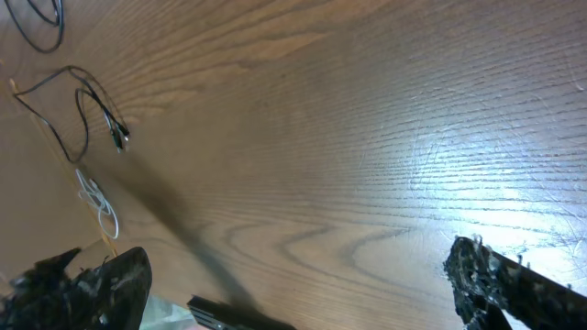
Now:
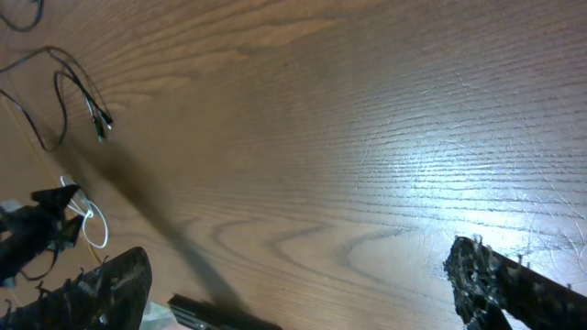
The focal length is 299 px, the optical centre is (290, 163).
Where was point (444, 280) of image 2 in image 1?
[445, 279]
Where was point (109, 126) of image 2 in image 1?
[126, 137]
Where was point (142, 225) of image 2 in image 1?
[160, 231]
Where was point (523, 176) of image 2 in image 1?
[513, 176]
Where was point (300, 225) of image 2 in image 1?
[305, 227]
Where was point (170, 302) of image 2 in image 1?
[189, 303]
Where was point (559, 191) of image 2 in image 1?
[548, 189]
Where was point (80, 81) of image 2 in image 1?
[98, 96]
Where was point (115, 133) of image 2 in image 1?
[131, 144]
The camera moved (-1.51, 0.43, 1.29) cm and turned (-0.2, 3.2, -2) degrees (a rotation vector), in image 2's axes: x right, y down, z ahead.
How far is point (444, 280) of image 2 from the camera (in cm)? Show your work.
Same point in image 1: (445, 279)
Lens distortion: small
Corrected for the turn = (445, 279) rotated by (0.2, -3.2, 2) degrees = (420, 280)
Disparity in x = 420 - 444 = -24 px
Pixels from centre = 420 - 290 = 130 px
Depth = (focal length * move right - pixels from centre * move ahead) / disparity = (299 * (-1.51) - 130 * 1.29) / (-24) = (-451.49 - 167.7) / (-24) = -619.19 / (-24) = 25.8 cm
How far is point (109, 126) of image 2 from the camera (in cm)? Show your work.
Same point in image 1: (126, 137)
Lens distortion: small
Corrected for the turn = (126, 137) rotated by (0.2, -3.2, 2) degrees = (105, 129)
Disparity in x = 105 - 109 = -4 px, too small to triangulate
Depth ~ 47.0 cm
